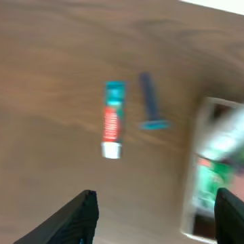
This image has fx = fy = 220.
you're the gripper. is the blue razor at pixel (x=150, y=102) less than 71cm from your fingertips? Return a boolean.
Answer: True
